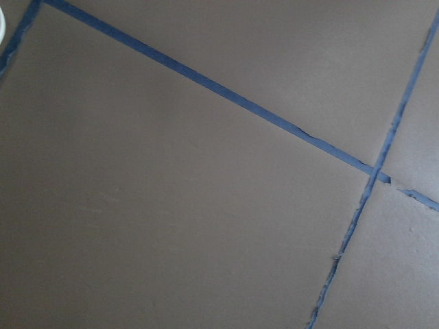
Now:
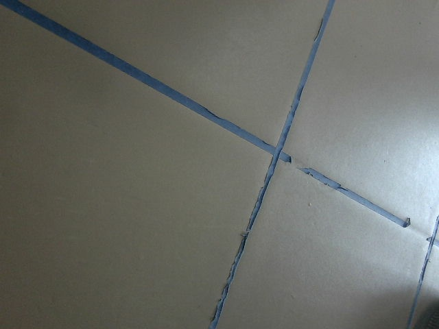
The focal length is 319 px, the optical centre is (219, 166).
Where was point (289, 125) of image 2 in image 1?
[389, 143]
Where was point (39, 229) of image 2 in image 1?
[146, 238]
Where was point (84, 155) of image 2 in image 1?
[185, 173]
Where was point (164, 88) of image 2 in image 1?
[259, 110]
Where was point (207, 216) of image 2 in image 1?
[298, 236]
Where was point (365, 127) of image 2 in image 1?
out of view
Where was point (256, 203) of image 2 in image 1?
[351, 226]
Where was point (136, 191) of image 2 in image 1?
[230, 208]
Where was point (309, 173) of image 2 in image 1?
[411, 196]
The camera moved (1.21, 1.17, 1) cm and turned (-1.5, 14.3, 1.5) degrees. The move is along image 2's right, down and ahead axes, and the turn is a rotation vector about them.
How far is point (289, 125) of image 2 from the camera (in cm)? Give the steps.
Same point in image 1: (389, 143)
Lens distortion: small
With the camera's turn undone = (389, 143) rotated by (1.5, -14.3, -1.5) degrees = (297, 134)
Parallax in y = 134 − 125 = 9 px, too small to triangulate
Depth by eye ≈ 41.1 cm
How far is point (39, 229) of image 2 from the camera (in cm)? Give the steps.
Same point in image 1: (146, 238)
Lens distortion: small
With the camera's turn undone = (146, 238) rotated by (1.5, -14.3, -1.5) degrees = (58, 239)
Parallax in x = 58 − 39 = 19 px
Pixels from centre = 58 − 219 = -161 px
Depth = (focal length × move right − pixels from centre × move ahead) / parallax = (319 × 1.21 − (-161) × 1) / 19 = (385.99 − (-161)) / 19 = 546.99 / 19 = 28.8 cm
